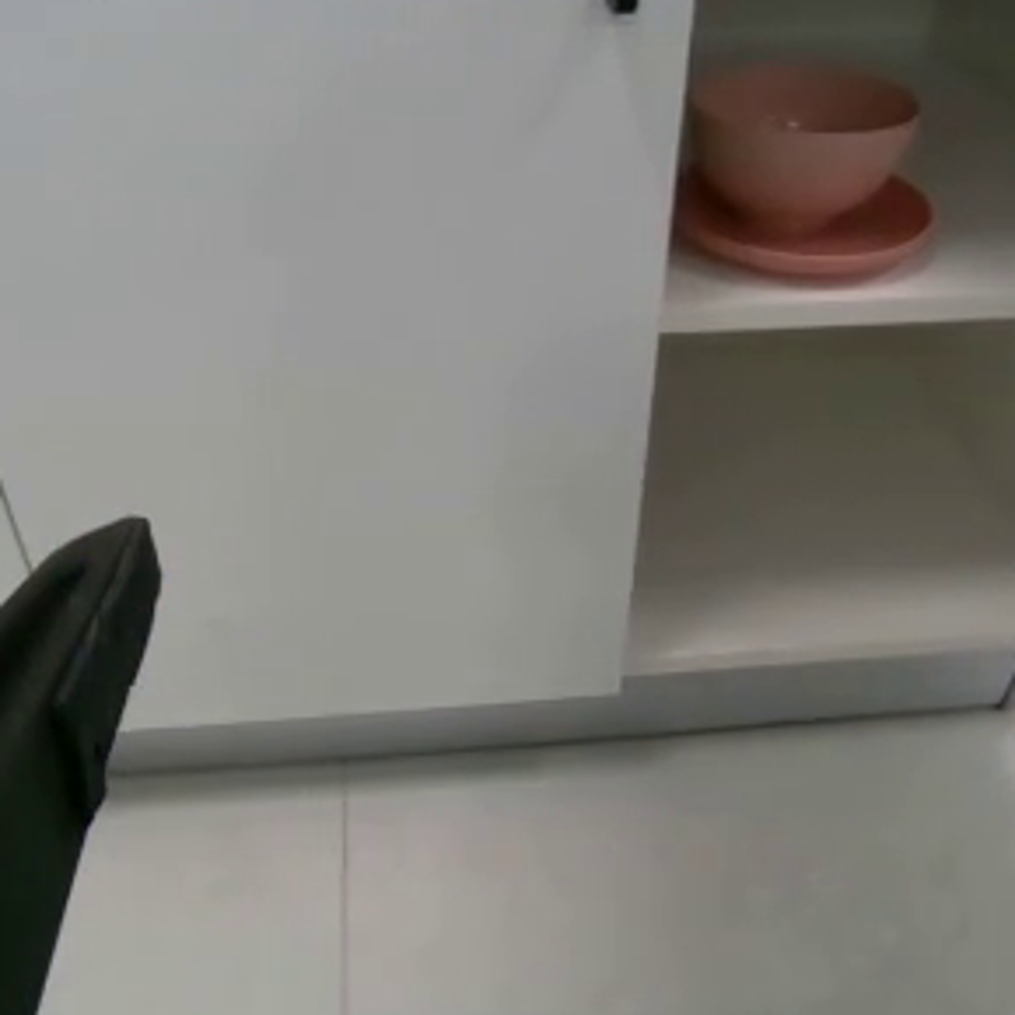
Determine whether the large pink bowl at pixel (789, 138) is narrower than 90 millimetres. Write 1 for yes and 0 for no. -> 0
